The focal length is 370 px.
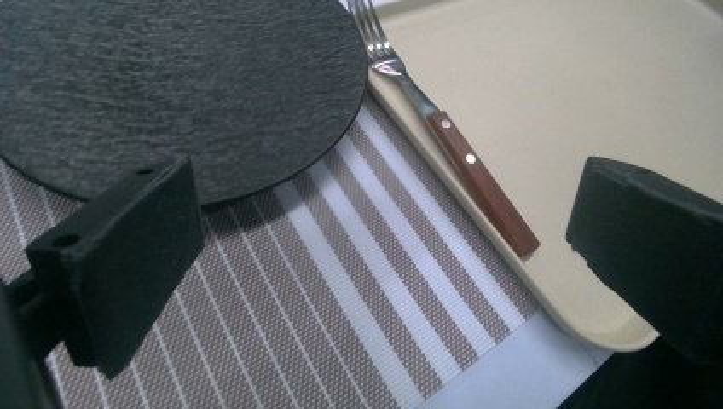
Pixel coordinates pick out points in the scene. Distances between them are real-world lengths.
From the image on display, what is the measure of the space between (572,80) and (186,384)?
12.32 inches

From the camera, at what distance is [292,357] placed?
0.164 meters

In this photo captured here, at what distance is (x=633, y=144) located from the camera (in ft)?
0.844

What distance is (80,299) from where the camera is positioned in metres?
0.054

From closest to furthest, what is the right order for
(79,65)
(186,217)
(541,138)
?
(186,217) → (79,65) → (541,138)

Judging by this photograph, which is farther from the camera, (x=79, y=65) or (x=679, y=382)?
(x=79, y=65)

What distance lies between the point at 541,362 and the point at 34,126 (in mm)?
274

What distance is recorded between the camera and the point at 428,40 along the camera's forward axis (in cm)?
27.3

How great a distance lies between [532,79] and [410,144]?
11.7 cm

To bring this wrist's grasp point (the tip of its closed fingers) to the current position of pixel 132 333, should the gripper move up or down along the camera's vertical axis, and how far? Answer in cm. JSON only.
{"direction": "down", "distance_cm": 2.7}

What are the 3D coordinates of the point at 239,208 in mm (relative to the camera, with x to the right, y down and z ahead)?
(-64, 2, 192)

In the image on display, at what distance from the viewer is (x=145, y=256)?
67 mm

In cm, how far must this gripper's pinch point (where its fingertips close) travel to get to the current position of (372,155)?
11.7

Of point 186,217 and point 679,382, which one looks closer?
point 186,217

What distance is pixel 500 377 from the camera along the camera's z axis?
0.174m

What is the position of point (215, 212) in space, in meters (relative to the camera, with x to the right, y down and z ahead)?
(-0.075, 0.004, 0.189)

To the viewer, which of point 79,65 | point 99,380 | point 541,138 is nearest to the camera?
point 99,380

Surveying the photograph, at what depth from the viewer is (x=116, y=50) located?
217mm

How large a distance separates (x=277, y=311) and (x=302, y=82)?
0.434ft

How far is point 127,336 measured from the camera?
2.46 inches

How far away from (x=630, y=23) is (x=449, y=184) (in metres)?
0.270

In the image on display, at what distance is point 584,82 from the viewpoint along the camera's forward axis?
0.919ft

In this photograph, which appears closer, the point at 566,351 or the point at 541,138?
the point at 566,351

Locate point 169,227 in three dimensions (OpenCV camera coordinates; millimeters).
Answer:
(-38, 5, 74)

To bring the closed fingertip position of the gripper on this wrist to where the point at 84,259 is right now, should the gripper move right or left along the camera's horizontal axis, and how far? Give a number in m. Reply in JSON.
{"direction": "left", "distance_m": 0.045}

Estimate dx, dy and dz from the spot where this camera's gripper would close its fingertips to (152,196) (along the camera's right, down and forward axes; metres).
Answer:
(-0.043, 0.003, -0.040)

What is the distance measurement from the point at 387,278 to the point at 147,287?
0.133 m
